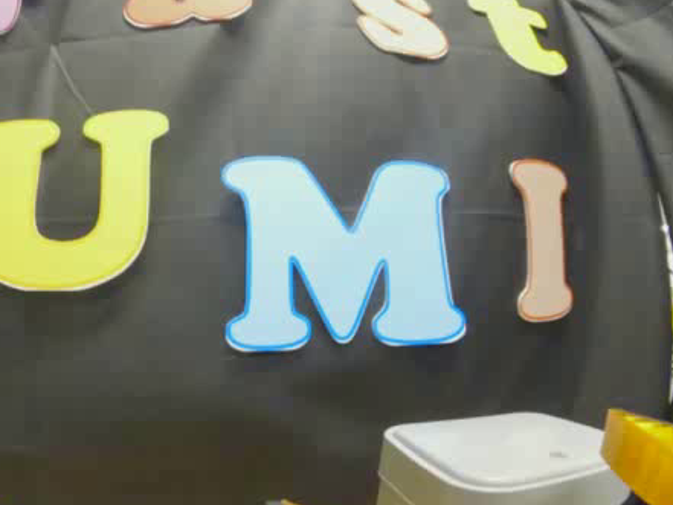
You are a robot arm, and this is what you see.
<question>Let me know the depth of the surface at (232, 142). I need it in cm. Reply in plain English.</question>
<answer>The surface at (232, 142) has a depth from the camera of 80.4 cm.</answer>
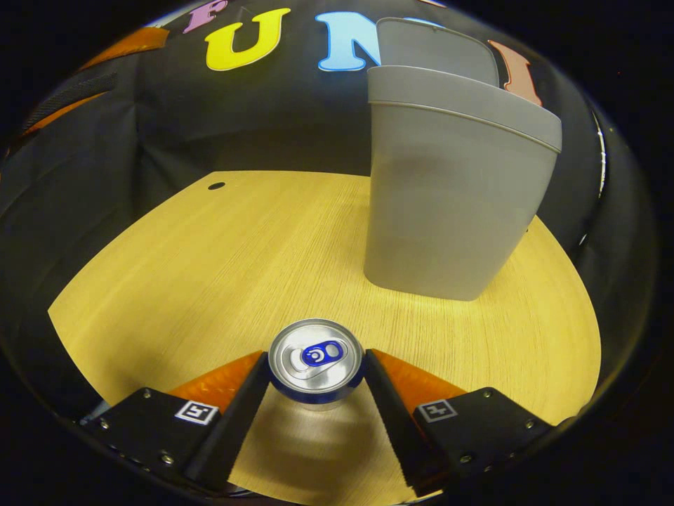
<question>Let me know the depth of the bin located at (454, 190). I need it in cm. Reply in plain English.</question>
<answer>The bin located at (454, 190) has a depth from the camera of 16.5 cm.</answer>
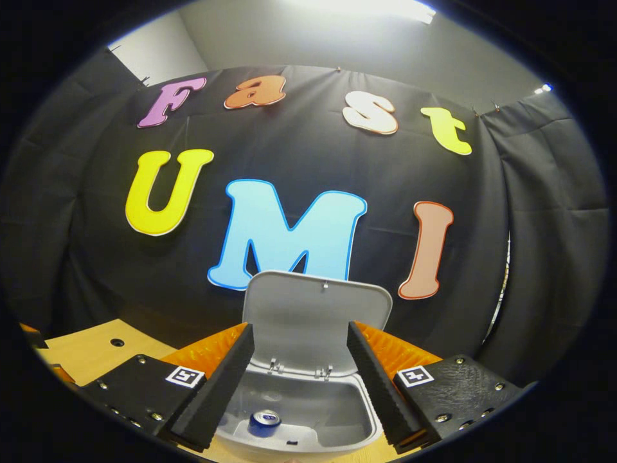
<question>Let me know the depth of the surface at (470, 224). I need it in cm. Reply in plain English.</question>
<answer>The surface at (470, 224) has a depth from the camera of 48.2 cm.</answer>
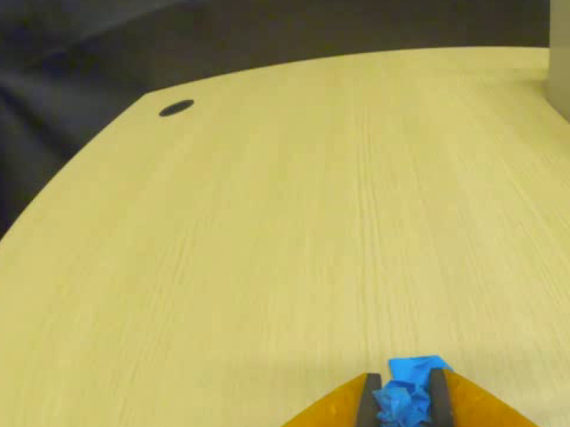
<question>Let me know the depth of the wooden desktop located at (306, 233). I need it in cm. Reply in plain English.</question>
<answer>The wooden desktop located at (306, 233) has a depth from the camera of 24.7 cm.</answer>
